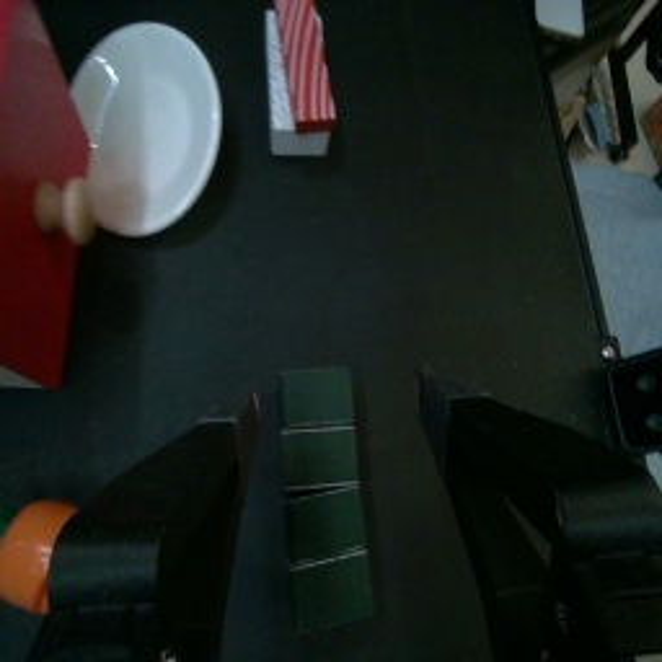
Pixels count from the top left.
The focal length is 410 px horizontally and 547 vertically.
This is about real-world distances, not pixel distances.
What's the spatial distance between the spot at <389, 81> and the spot at <296, 272>? Roughly is fine. Reply in plain English.
About 13 centimeters, straight-line.
Give me the depth of the spot at <345, 37>. Roughly is fine. Reply in plain English.
The spot at <345, 37> sits about 29 centimeters away.
quick q: the spot at <466, 55> farther from cam than the spot at <396, 601>? Write 1 for yes and 0 for no.
1
Please verify whether the lens is less than 50 centimeters from the spot at <296, 272>. Write 1 for yes and 0 for no.
1
How far would I have to move to get from the spot at <466, 55> to the spot at <345, 37> in a straight line? Roughly is fine. Reply in plain English.
Somewhere around 9 centimeters.
What distance separates the spot at <389, 81> from the camera? Roughly is fine. Reply in plain English.
I'd estimate 29 centimeters.
camera to the spot at <433, 552> distance pls
Roughly is fine. Reply in plain English.
The camera is 23 centimeters from the spot at <433, 552>.
How far is it from the spot at <396, 601> over to the spot at <614, 510>? Roughly is fine. Reply in plain English.
Best guess: 17 centimeters.
